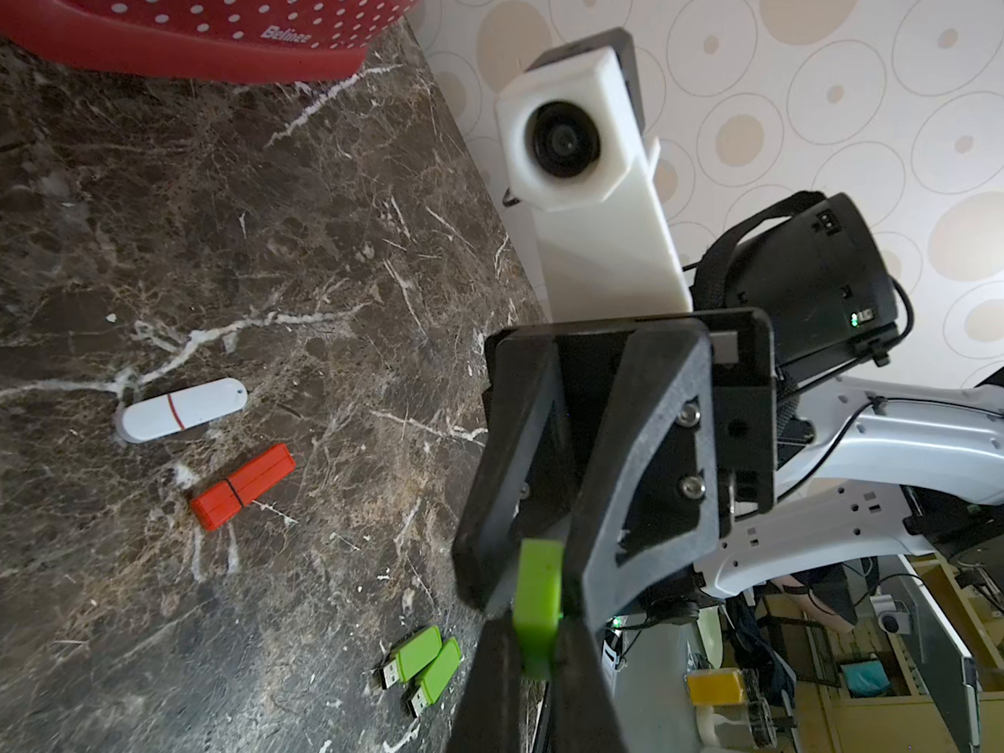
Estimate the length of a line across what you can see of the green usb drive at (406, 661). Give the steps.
Real size ≈ 4.7 cm
Edge pixels: (383, 680), (440, 635)
Size in pixels = √((440 − 383)² + (680 − 635)²) = 73 px
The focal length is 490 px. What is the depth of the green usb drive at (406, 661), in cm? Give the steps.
Distance from the camera = focal length × real size ÷ size in pixels = 490 × 4.7 ÷ 73 = 31.5 cm
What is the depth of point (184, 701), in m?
0.210
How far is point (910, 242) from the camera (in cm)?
63.1
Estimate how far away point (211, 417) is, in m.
0.248
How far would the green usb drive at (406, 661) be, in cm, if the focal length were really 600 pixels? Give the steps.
Distance from the camera = focal length × real size ÷ size in pixels = 600 × 4.7 ÷ 73 = 38.6 cm
